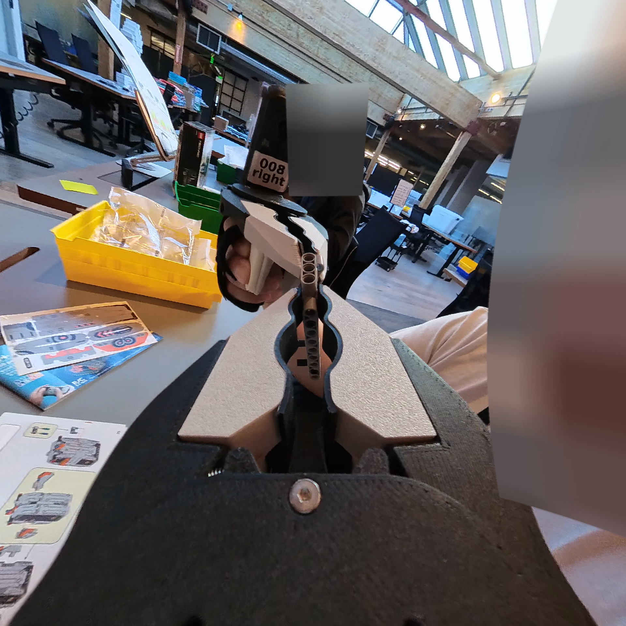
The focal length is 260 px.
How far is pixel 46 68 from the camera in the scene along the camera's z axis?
319.6 cm

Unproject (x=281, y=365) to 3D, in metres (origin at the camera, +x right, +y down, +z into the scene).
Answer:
(-0.010, 0.017, 0.084)

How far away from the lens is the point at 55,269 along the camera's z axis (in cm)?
51.9

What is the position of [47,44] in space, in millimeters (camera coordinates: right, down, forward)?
(-3034, -3063, 3000)

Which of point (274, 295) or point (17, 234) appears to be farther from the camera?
point (17, 234)

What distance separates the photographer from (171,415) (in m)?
0.069

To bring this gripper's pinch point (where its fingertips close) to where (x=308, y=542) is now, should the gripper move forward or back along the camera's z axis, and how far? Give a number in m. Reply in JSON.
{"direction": "back", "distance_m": 0.108}

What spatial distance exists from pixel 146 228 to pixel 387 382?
66.6 centimetres

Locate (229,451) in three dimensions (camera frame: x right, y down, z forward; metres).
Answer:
(-0.020, 0.033, 0.063)

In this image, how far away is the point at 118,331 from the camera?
456 mm

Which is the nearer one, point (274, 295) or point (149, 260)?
point (274, 295)

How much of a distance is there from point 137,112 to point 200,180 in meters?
3.995

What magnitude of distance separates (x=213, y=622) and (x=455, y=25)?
25.773 feet

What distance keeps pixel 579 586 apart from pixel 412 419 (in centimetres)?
27.5

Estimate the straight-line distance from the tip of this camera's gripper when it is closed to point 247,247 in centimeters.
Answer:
8.3

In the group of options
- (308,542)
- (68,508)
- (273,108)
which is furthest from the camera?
(68,508)

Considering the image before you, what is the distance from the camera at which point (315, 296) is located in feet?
0.426

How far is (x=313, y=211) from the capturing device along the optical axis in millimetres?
1176

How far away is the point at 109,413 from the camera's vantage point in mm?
348

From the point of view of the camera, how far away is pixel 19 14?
430.4 cm

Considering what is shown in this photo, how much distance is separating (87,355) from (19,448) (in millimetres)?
142

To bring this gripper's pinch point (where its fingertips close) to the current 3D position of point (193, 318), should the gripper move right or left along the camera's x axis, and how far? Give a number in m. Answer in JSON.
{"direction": "left", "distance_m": 0.253}

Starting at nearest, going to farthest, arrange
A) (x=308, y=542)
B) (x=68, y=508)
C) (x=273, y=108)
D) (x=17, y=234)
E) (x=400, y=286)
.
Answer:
(x=308, y=542), (x=273, y=108), (x=68, y=508), (x=17, y=234), (x=400, y=286)

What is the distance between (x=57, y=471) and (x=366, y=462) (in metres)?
0.388

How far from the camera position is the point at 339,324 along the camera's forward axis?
0.103 m

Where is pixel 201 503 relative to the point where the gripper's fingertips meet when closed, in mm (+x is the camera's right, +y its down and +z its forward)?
(-20, 50, -104)

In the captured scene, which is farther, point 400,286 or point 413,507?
point 400,286
